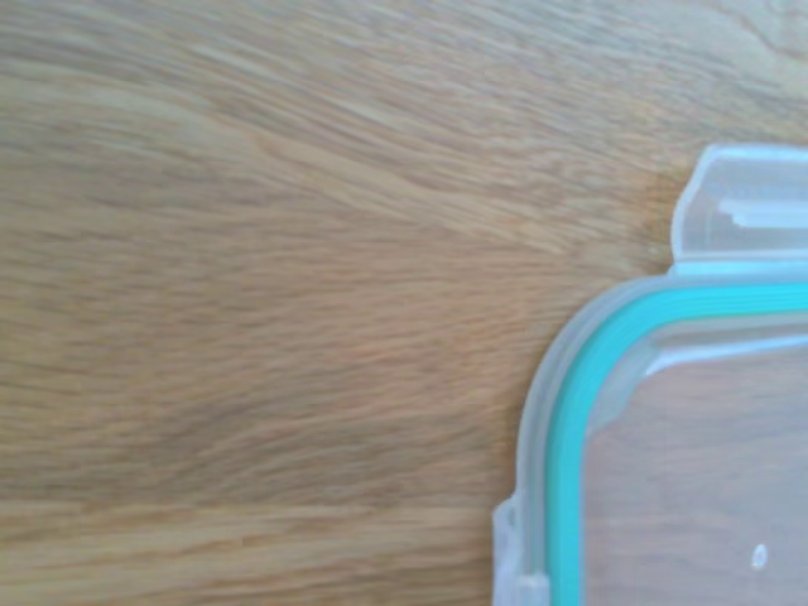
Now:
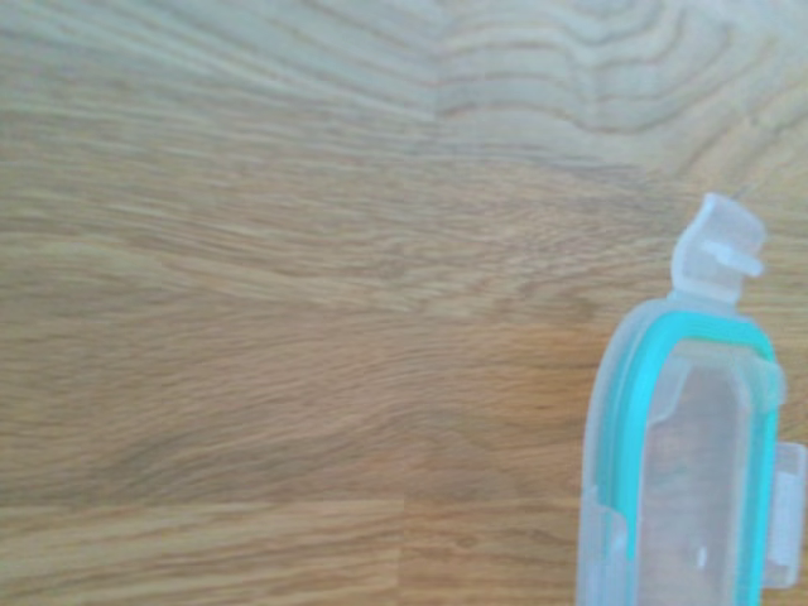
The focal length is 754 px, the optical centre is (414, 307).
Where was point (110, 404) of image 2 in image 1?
[165, 347]
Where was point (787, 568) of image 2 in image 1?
out of view
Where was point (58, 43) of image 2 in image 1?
out of view
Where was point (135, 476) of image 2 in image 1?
[192, 458]
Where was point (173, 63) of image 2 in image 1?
out of view
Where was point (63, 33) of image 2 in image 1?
out of view
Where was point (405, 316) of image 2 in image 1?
[555, 262]
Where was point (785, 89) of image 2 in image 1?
out of view
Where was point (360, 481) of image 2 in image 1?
[482, 482]
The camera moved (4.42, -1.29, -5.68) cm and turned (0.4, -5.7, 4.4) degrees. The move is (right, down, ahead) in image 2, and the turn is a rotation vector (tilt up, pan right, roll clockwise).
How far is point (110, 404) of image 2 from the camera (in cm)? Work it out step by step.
In image 1: (165, 347)
Lens distortion: small
Corrected for the turn = (165, 347) rotated by (-0.4, 5.7, -4.4) degrees = (249, 367)
Parallax in x = 249 - 110 = 139 px
Pixels from centre = 249 - 414 = -165 px
Depth = (focal length × move right - pixels from centre × move ahead) / parallax = (754 × 4.42 - (-165) × (-5.68)) / 139 = (3332.68 - 937.2) / 139 = 2395.48 / 139 = 17.2 cm
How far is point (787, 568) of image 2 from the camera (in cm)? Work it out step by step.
In image 1: out of view, so can't triangulate
Estimated depth ≈ 25.6 cm
